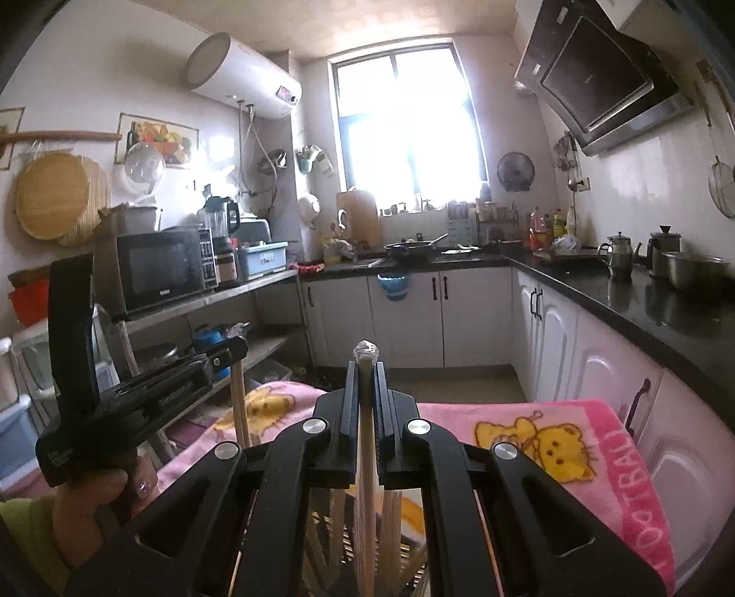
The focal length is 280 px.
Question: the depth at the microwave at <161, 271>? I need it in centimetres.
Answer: 82.0 cm

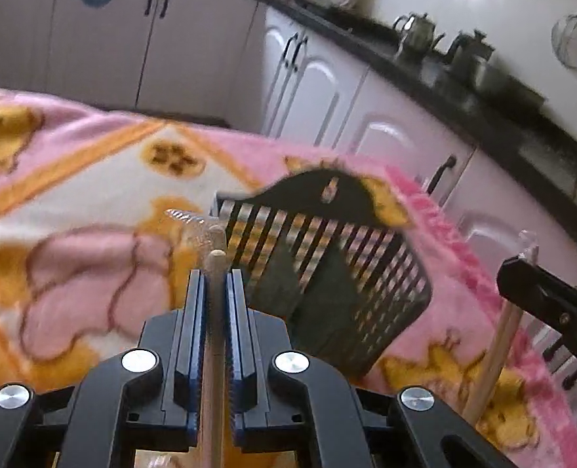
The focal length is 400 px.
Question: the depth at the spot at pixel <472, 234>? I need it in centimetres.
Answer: 70.4 cm

